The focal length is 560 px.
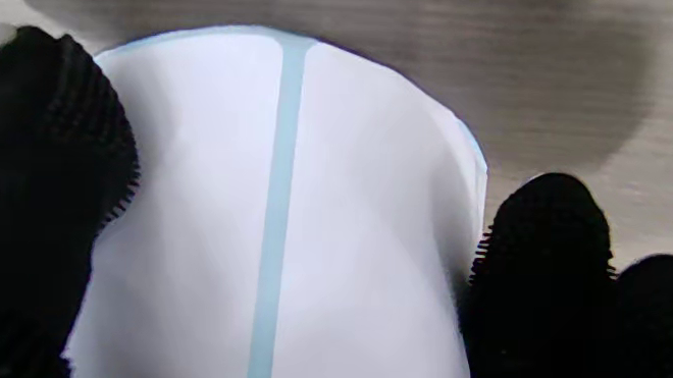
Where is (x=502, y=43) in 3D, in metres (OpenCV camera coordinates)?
(0.024, -0.020, 0.084)

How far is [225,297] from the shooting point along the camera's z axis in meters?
0.08

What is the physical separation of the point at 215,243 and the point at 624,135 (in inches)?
2.90

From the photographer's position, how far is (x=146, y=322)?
80 mm

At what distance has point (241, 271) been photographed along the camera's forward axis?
8.1 centimetres

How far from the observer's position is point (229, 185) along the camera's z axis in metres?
0.08

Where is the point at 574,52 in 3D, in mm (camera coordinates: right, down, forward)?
(34, -19, 83)

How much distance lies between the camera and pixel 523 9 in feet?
0.25

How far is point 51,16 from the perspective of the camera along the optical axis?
0.290 feet

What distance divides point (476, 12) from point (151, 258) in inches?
2.26

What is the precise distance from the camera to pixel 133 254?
8.3 centimetres

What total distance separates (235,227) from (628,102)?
66 millimetres

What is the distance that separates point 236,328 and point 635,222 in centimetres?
10.5

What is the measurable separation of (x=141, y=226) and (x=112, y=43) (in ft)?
0.10

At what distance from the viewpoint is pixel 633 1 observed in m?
0.07

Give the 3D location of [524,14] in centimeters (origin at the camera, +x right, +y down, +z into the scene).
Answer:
(2.5, -2.3, 7.8)

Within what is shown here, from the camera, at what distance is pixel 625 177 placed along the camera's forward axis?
11.5cm
